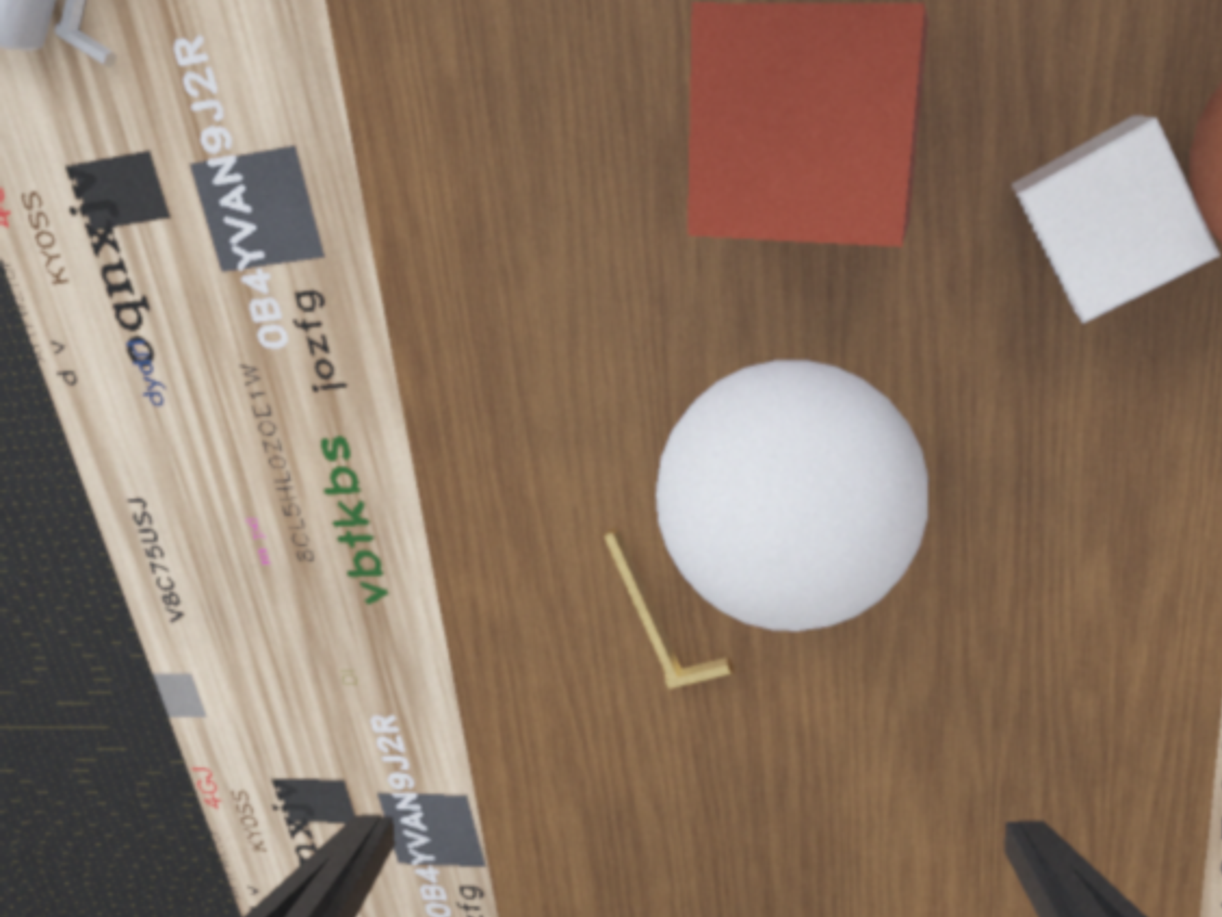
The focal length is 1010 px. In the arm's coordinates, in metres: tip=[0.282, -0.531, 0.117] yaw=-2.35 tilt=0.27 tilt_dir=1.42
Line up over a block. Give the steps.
Block: pixel (1116, 217)
Where the gripper would land: (784, 580)
Offset right in the picture ≈ 0.053 m
Offset up in the picture ≈ 0.065 m
Picture right, in the arm's axes = (cos(yaw), sin(yaw)) = (cos(-2.35), sin(-2.35)) = (-0.703, -0.711)
Picture up, in the arm's axes = (-sin(yaw), cos(yaw)) = (0.711, -0.703)
Move = offset right × picture right + offset up × picture up = 0.053 × (-0.703, -0.711) + 0.065 × (0.711, -0.703) = (0.009, -0.083) m
Target = tip + move = (0.282, -0.531) + (0.009, -0.083) = (0.291, -0.614) m
Length of the move = √(0.009² + (-0.083)²) = 0.083 m
Lined up to begin with (within 0.02 m)? 0.083 ≥ 0.02, so no
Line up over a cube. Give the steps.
Cube: pixel (804, 120)
Where the gripper would land: (784, 580)
Offset right in the picture ≈ -0.002 m
Offset up in the picture ≈ 0.082 m
Picture right, in the arm's axes = (cos(yaw), sin(yaw)) = (cos(-2.35), sin(-2.35)) = (-0.703, -0.711)
Picture up, in the arm's axes = (-sin(yaw), cos(yaw)) = (0.711, -0.703)
Move = offset right × picture right + offset up × picture up = -0.002 × (-0.703, -0.711) + 0.082 × (0.711, -0.703) = (0.060, -0.056) m
Target = tip + move = (0.282, -0.531) + (0.060, -0.056) = (0.342, -0.587) m
Length of the move = √(0.060² + (-0.056)²) = 0.082 m
Lined up to begin with (within 0.02 m)? 0.082 ≥ 0.02, so no
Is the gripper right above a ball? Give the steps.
Ball: pixel (791, 495)
Where the gripper would land: (784, 580)
Offset right in the picture ≈ 0.000 m
Offset up in the picture ≈ 0.017 m
Picture right, in the arm's axes = (cos(yaw), sin(yaw)) = (cos(-2.35), sin(-2.35)) = (-0.703, -0.711)
Picture up, in the arm's axes = (-sin(yaw), cos(yaw)) = (0.711, -0.703)
Move = offset right × picture right + offset up × picture up = 0.000 × (-0.703, -0.711) + 0.017 × (0.711, -0.703) = (0.012, -0.012) m
Target = tip + move = (0.282, -0.531) + (0.012, -0.012) = (0.294, -0.543) m
Length of the move = √(0.012² + (-0.012)²) = 0.017 m
Lined up (within 0.02 m)? 0.017 < 0.02, so yes
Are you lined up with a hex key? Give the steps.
Hex key: pixel (655, 625)
Where the gripper would land: (784, 580)
Offset right in the picture ≈ -0.041 m
Offset up in the picture ≈ -0.043 m
Picture right, in the arm's axes = (cos(yaw), sin(yaw)) = (cos(-2.35), sin(-2.35)) = (-0.703, -0.711)
Picture up, in the arm's axes = (-sin(yaw), cos(yaw)) = (0.711, -0.703)
Move = offset right × picture right + offset up × picture up = -0.041 × (-0.703, -0.711) + (-0.043) × (0.711, -0.703) = (-0.002, 0.059) m
Target = tip + move = (0.282, -0.531) + (-0.002, 0.059) = (0.280, -0.472) m
Length of the move = √((-0.002)² + 0.059²) = 0.059 m
Lined up (within 0.02 m)? 0.059 ≥ 0.02, so no
